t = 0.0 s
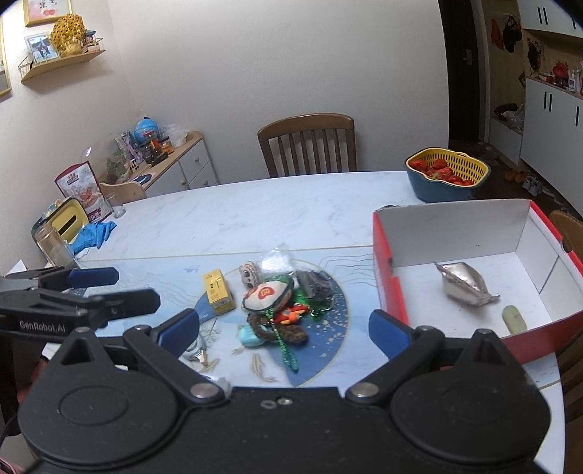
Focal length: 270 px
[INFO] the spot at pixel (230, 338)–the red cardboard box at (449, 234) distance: 0.36 m
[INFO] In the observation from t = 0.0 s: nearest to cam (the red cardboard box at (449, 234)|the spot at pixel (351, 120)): the red cardboard box at (449, 234)
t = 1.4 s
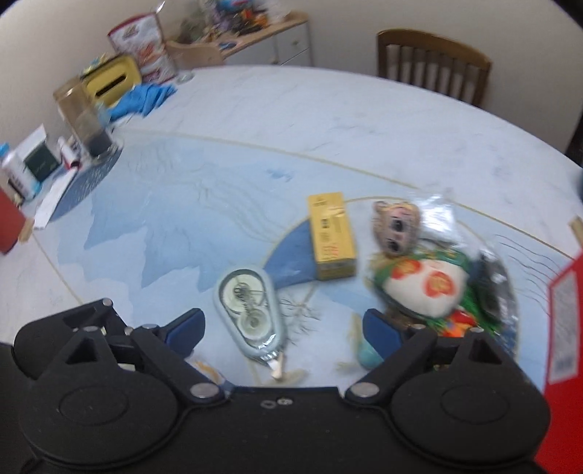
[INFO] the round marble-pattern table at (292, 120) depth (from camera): 0.38 m
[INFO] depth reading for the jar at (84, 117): 0.33 m
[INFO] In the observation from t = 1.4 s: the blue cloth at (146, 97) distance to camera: 0.49 m
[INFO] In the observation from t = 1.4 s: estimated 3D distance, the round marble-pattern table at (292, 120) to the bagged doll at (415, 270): 0.30 m
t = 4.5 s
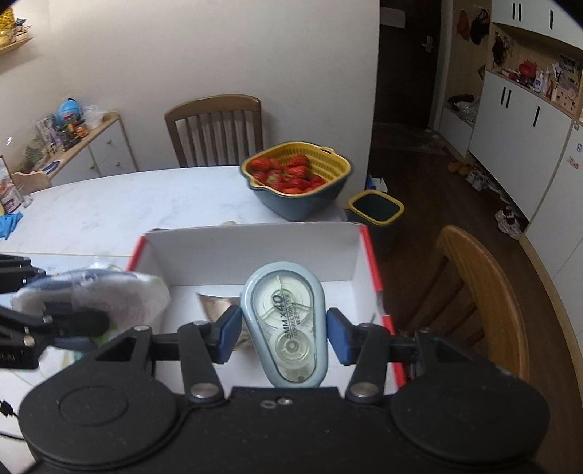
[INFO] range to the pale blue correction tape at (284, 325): 0.14 m
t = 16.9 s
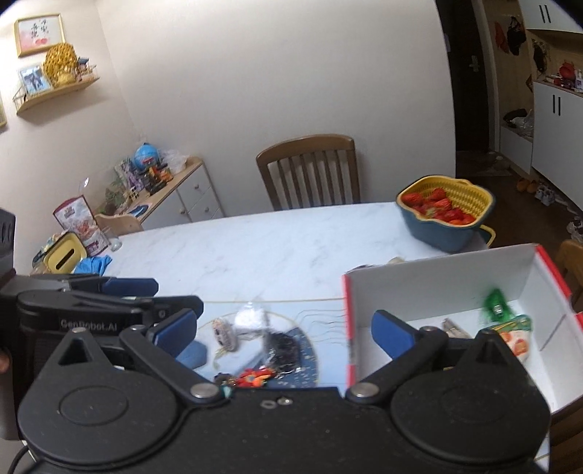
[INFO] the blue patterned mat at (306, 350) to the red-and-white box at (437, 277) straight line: 0.20 m
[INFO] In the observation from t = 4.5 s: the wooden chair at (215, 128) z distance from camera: 1.17 m
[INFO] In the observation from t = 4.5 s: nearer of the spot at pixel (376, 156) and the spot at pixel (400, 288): the spot at pixel (400, 288)
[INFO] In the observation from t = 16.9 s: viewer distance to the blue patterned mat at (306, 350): 0.36 m
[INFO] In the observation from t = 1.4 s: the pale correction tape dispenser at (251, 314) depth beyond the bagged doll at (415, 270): 0.03 m
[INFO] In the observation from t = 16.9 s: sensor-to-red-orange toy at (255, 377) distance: 0.33 m
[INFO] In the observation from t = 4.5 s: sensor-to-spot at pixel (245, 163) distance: 0.48 m
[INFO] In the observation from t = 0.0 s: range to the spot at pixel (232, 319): 0.40 m
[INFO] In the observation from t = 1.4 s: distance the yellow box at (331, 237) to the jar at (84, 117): 0.46 m
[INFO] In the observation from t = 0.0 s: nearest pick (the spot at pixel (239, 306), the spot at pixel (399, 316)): the spot at pixel (399, 316)
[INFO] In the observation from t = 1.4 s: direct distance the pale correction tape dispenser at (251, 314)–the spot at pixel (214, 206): 0.14 m
